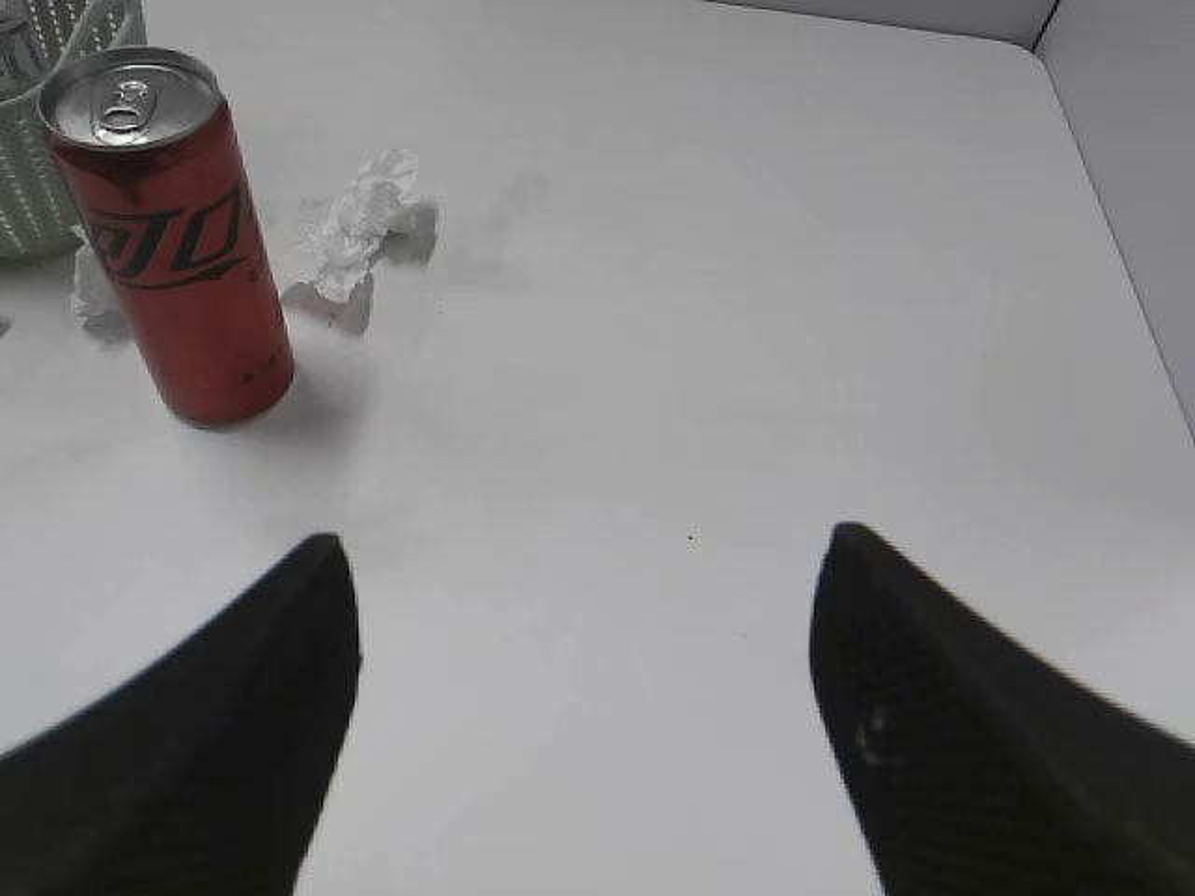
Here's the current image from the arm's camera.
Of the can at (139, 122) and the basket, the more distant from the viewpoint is the basket.
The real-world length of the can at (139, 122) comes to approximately 14.2 cm.
